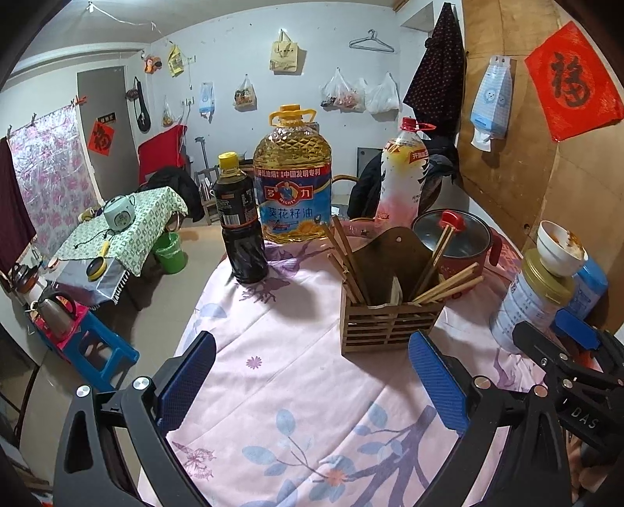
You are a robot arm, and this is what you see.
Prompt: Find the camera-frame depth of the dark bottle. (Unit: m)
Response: It's roughly 0.427 m from the lens.

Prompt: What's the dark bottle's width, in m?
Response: Something like 0.070 m.

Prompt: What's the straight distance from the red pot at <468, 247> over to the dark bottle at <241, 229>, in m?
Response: Around 0.415 m, point to point.

